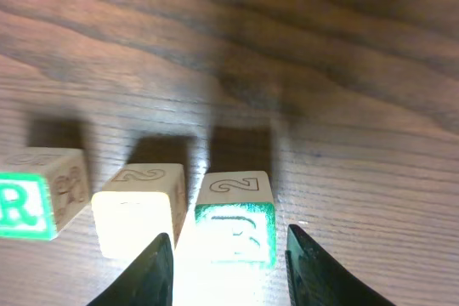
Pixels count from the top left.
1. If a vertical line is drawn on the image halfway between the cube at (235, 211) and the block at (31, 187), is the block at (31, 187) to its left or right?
left
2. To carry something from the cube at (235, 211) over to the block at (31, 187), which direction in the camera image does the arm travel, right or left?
left
